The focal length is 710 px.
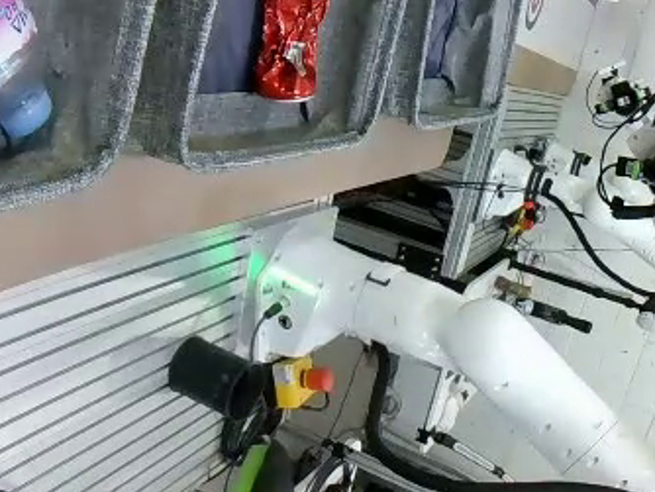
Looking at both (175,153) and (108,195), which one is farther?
(108,195)

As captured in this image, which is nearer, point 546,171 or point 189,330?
point 189,330

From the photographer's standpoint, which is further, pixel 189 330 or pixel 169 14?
pixel 189 330

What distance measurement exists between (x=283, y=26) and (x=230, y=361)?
1.591 feet

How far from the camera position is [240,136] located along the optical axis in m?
0.590

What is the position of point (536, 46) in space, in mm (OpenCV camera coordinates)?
(642, -637, 2115)

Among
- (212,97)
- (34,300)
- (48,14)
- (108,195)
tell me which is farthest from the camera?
(34,300)

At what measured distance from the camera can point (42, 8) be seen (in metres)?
0.377

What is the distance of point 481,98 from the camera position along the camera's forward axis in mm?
970

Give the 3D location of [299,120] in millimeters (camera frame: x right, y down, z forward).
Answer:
(-29, -120, 676)

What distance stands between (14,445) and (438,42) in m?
0.715

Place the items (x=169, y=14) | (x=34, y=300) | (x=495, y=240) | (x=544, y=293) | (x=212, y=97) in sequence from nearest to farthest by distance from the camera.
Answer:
(x=169, y=14) → (x=212, y=97) → (x=34, y=300) → (x=495, y=240) → (x=544, y=293)

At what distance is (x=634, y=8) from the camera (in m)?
3.201

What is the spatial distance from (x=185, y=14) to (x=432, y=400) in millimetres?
1975

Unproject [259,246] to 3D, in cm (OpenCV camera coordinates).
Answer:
(-9.6, 0.0, 100.1)

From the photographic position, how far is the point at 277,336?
1055mm

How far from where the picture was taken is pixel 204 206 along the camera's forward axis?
0.618m

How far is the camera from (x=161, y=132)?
0.441 metres

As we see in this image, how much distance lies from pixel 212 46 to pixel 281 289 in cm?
52.0

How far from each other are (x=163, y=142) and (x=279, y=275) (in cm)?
58.1

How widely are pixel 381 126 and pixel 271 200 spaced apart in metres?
0.231

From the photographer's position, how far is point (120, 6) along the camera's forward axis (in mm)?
358

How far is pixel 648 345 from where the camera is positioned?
11.397 ft
